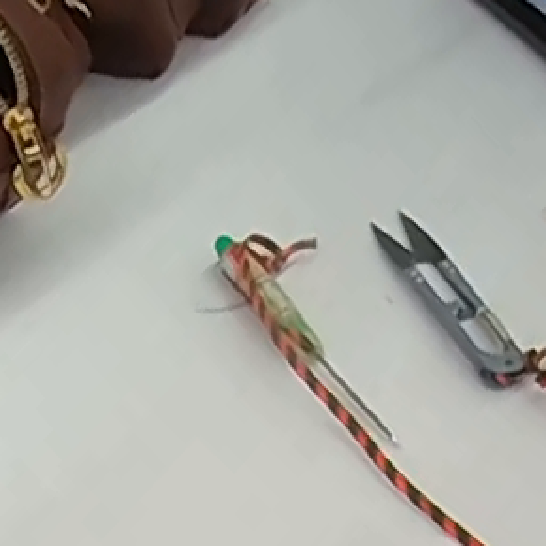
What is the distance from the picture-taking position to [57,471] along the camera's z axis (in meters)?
0.406

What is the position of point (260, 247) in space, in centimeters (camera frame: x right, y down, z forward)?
(-0.5, -1.0, 43.3)

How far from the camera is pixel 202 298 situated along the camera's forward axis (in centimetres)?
42.2

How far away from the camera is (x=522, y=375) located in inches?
14.79

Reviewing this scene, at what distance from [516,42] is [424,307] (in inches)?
7.96

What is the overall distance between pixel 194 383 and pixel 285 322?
41mm

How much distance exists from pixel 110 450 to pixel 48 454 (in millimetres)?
24

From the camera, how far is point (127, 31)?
0.496 metres

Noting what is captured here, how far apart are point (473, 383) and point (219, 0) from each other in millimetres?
260

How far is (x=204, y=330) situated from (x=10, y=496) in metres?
0.098

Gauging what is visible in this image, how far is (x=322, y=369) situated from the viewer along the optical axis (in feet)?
1.258

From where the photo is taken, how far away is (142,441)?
0.401 m

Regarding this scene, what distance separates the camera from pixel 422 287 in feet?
1.371

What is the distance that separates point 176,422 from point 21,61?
5.36 inches

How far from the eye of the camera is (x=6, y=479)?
40.7 cm

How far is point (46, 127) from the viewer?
39.5 centimetres

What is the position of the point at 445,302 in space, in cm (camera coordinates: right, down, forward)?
(6.7, 1.1, 40.7)

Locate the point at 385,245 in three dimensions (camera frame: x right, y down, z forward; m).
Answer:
(0.047, -0.011, 0.442)
